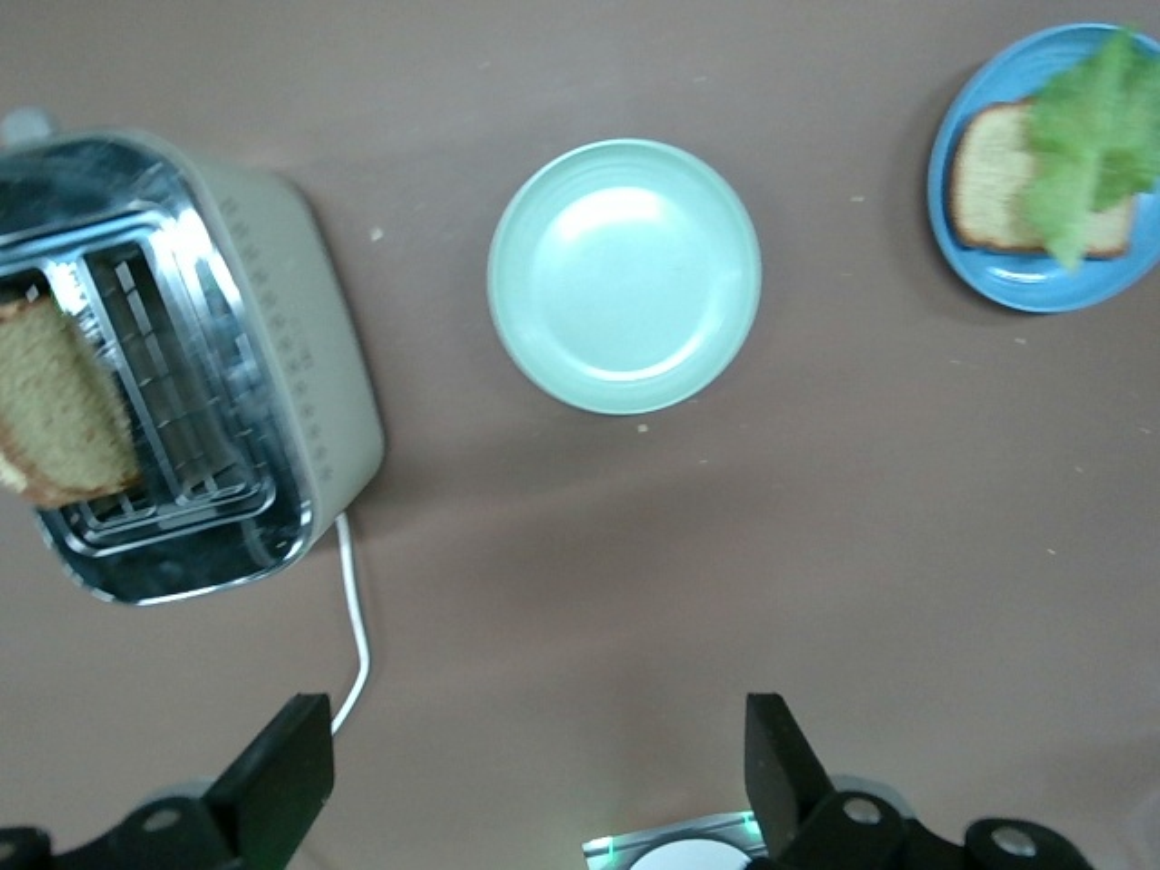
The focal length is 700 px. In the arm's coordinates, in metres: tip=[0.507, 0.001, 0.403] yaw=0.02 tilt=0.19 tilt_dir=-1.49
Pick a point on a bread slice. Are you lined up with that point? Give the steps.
Bread slice: at (66, 444)
Where the gripper would land: (565, 386)
Error right in the image: about -0.256 m
Error up in the image: about 0.012 m (measured in the arm's xy plane; from this camera angle, the point appears below the landing spot)
Image right, in the arm's axes = (cos(yaw), sin(yaw)) = (cos(0.02), sin(0.02)) = (1.000, 0.020)
Image up, in the arm's axes = (-sin(yaw), cos(yaw)) = (-0.020, 1.000)
Move = error right * image right + error up * image up = -0.256 * (1.000, 0.020) + 0.012 * (-0.020, 1.000) = (-0.256, 0.007) m
Target = tip + move = (0.507, 0.001) + (-0.256, 0.007) = (0.251, 0.008) m
Length of the move = sqrt((-0.256)^2 + 0.007^2) = 0.256 m
Lined up (within 0.02 m)? 0.256 >= 0.02, so no
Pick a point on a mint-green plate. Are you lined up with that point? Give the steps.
Mint-green plate: at (626, 258)
Where the gripper would land: (565, 386)
Error right in the image: about 0.049 m
Error up in the image: about 0.095 m
Image right, in the arm's axes = (cos(yaw), sin(yaw)) = (cos(0.02), sin(0.02)) = (1.000, 0.020)
Image up, in the arm's axes = (-sin(yaw), cos(yaw)) = (-0.020, 1.000)
Move = error right * image right + error up * image up = 0.049 * (1.000, 0.020) + 0.095 * (-0.020, 1.000) = (0.047, 0.096) m
Target = tip + move = (0.507, 0.001) + (0.047, 0.096) = (0.554, 0.097) m
Length of the move = sqrt(0.047^2 + 0.096^2) = 0.107 m
Lined up (within 0.02 m)? 0.107 >= 0.02, so no
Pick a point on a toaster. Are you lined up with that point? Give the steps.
Toaster: at (187, 263)
Where the gripper would land: (565, 386)
Error right in the image: about -0.188 m
Error up in the image: about 0.101 m
Image right, in the arm's axes = (cos(yaw), sin(yaw)) = (cos(0.02), sin(0.02)) = (1.000, 0.020)
Image up, in the arm's axes = (-sin(yaw), cos(yaw)) = (-0.020, 1.000)
Move = error right * image right + error up * image up = -0.188 * (1.000, 0.020) + 0.101 * (-0.020, 1.000) = (-0.190, 0.097) m
Target = tip + move = (0.507, 0.001) + (-0.190, 0.097) = (0.317, 0.098) m
Length of the move = sqrt((-0.190)^2 + 0.097^2) = 0.213 m
Lined up (within 0.02 m)? 0.213 >= 0.02, so no
